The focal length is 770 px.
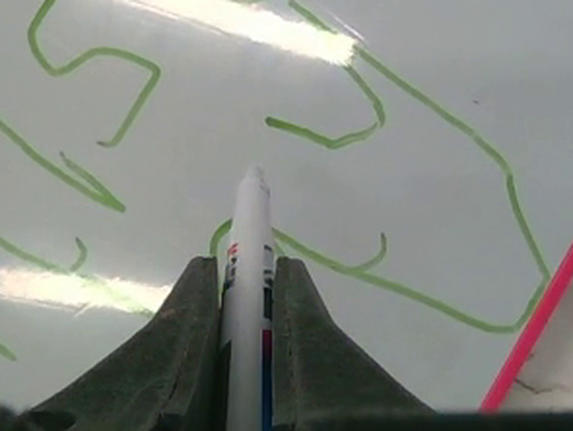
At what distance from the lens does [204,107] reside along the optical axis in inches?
10.18

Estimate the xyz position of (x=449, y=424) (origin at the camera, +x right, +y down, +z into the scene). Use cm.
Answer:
(0.7, 1.0, 3.5)

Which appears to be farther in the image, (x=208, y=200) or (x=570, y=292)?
(x=570, y=292)

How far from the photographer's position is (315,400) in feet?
0.27

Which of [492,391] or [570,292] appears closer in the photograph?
[492,391]

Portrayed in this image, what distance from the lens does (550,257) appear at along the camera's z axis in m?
0.26

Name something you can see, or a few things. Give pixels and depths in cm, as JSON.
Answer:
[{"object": "slim white marker", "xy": [241, 292], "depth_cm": 13.1}]

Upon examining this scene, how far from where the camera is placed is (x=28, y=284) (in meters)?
0.26

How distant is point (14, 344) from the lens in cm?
25.5

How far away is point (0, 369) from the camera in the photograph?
0.836ft

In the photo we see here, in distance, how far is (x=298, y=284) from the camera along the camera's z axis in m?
0.13

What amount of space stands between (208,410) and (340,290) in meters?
0.15

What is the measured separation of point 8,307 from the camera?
0.26 meters

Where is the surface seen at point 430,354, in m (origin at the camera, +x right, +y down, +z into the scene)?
(0.049, 0.047, 0.260)

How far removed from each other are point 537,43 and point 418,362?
0.12m

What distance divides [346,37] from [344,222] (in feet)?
0.21

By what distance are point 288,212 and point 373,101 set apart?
1.89 inches

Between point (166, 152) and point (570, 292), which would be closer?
point (166, 152)
